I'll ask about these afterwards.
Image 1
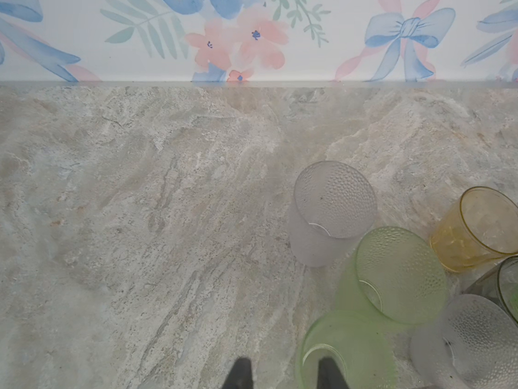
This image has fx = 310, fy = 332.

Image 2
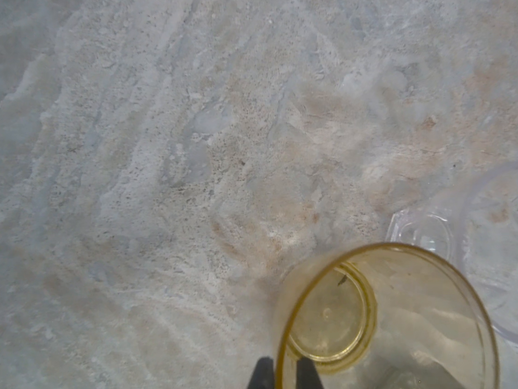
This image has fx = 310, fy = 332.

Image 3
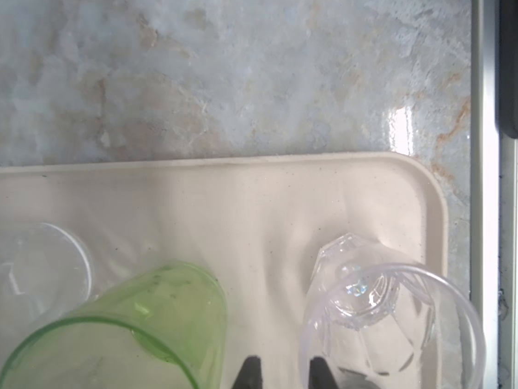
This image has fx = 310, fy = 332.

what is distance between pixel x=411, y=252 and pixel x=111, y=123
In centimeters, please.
18.2

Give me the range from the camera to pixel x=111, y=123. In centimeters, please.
18.3

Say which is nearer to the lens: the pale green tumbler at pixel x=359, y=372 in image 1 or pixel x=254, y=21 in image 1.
pale green tumbler at pixel x=359, y=372 in image 1

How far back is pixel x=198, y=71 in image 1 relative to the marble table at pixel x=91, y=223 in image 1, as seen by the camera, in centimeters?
13.2

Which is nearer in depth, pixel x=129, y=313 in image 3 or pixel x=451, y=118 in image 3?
pixel x=129, y=313 in image 3

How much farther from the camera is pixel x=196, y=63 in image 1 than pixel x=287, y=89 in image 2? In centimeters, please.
29.7

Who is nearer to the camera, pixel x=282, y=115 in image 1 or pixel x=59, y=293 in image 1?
pixel x=59, y=293 in image 1

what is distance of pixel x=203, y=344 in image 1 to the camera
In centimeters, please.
30.3

